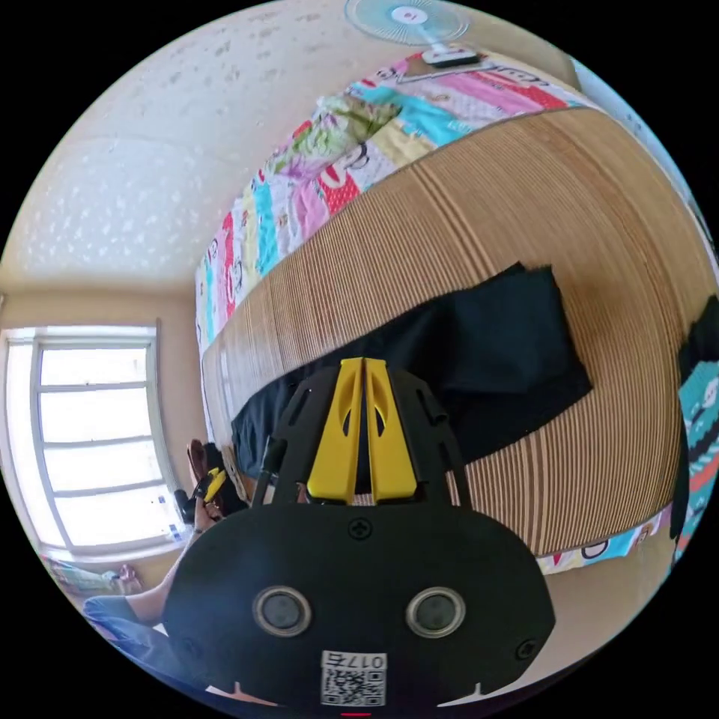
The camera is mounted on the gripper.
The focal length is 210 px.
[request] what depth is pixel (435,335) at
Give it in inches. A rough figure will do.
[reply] about 11 in
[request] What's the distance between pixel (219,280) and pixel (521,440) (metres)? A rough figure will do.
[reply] about 1.14 m
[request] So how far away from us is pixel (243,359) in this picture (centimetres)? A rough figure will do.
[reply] about 61 cm
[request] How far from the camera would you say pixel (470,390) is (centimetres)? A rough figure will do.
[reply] about 25 cm
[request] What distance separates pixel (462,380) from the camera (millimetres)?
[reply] about 252 mm
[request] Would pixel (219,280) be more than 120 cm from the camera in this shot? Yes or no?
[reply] no
